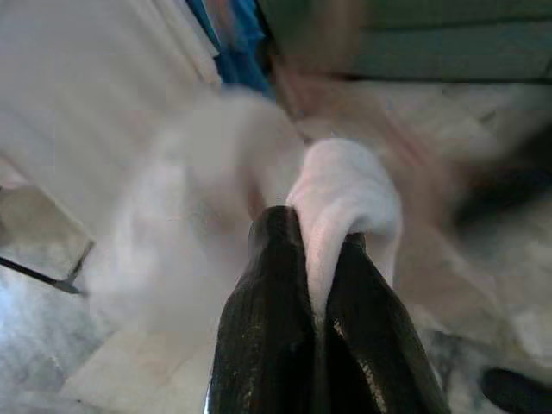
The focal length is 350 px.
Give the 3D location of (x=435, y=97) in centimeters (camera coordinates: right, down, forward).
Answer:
(44.4, -30.6, 96.6)

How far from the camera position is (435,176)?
84.0 cm

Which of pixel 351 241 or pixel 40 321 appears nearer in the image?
pixel 351 241

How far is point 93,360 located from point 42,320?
0.234 meters

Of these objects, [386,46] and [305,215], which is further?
[386,46]

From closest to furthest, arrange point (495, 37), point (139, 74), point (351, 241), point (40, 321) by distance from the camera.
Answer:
point (351, 241) → point (139, 74) → point (495, 37) → point (40, 321)

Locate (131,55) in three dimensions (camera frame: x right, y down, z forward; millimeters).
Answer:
(-235, -241, 548)

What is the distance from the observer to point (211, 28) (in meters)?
0.580

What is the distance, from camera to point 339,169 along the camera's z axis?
9.0 centimetres

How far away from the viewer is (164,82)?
596 mm

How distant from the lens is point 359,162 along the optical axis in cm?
9.3

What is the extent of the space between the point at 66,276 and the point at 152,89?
2.345 ft

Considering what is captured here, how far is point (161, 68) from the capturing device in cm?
57.8

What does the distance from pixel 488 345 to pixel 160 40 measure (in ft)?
2.568

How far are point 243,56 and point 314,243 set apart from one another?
646mm

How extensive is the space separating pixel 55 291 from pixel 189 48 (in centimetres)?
83.9

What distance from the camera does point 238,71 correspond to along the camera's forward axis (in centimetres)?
66.4

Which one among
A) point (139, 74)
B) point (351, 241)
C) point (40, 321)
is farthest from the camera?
point (40, 321)

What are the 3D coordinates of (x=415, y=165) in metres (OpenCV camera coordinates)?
(0.346, -0.104, 0.871)

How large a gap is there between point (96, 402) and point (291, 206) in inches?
37.83

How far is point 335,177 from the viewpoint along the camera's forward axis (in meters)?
0.086

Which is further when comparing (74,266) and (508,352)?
(74,266)

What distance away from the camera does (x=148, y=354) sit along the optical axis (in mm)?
831
